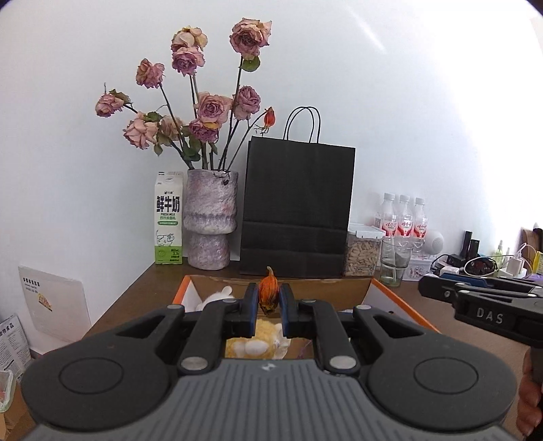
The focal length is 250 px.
**Question:** In a Cartesian frame with y pointing up over the image, would subtracting the y of the plush toy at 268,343 from the y of the vase give a negative or positive number?
**Answer:** positive

**Question:** Assuming grippers parked at each side edge of the image and the closer one picks things up, will the left gripper pick up the white container at 362,250?
**Answer:** no

**Question:** Reading the image from its top edge downward, does the plush toy come after the vase?
**Answer:** yes

